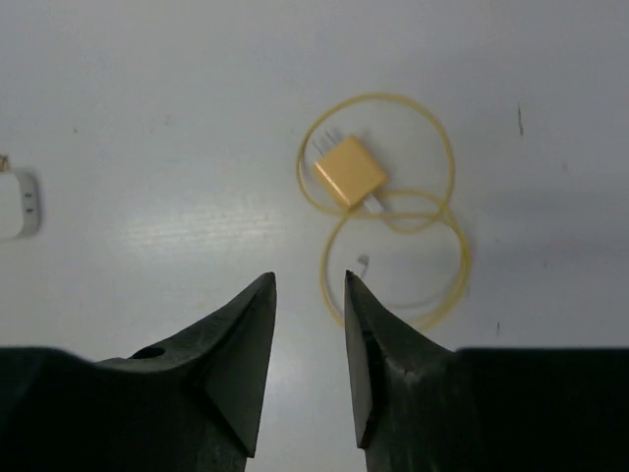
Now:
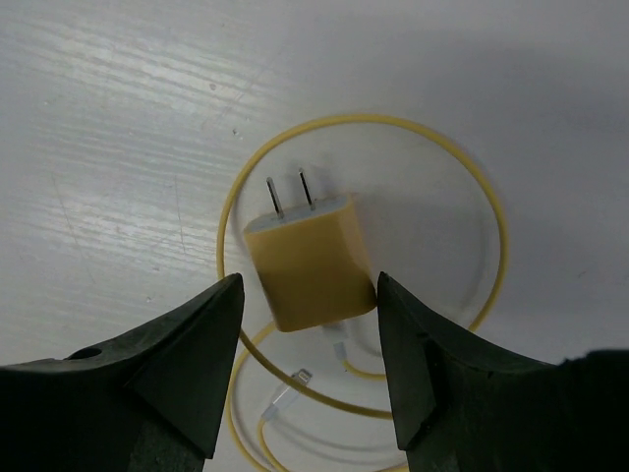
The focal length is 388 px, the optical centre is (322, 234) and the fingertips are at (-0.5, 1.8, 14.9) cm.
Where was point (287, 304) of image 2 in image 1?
[344, 189]
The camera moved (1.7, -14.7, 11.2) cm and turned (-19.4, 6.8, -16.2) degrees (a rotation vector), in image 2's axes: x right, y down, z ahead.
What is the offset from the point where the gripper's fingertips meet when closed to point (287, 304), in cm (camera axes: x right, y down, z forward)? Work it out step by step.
Match in image 1: (344, 189)
Lens distortion: small
With the camera's turn undone = (344, 189) rotated by (19.4, -6.8, 16.2) degrees = (331, 49)
Parallax in y = 49 - 304 = -255 px
Pixels from centre = 49 - 234 = -185 px
Depth = (focal length · move down - pixels from centre · move ahead) / parallax = (388 · (-14.7) - (-185) · 11.2) / (-255) = (-5703.6 - (-2072)) / (-255) = -3631.6 / (-255) = 14.2 cm
Right of the camera = (x - centre x) · depth / focal length = (287 - 322) · 14.2 / 388 = -1.3 cm
Down from the camera = (y - centre y) · depth / focal length = (304 - 234) · 14.2 / 388 = 2.6 cm
From the fingertips = (right, down, depth) - fingertips = (-1.3, 2.6, 14.2) - (-0.5, 1.8, 14.9) = (-0.8, 0.8, -0.7) cm
Would the fingertips close on that exact spot? yes
